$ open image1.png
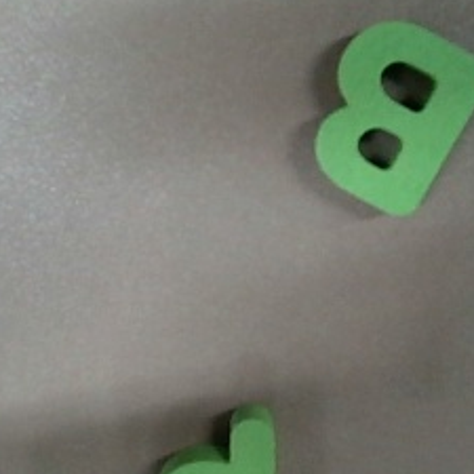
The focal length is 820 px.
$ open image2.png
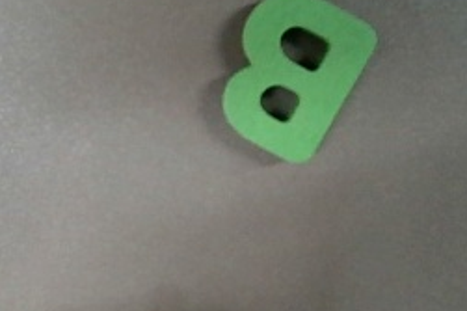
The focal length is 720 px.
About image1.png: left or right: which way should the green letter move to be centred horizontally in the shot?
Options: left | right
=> left
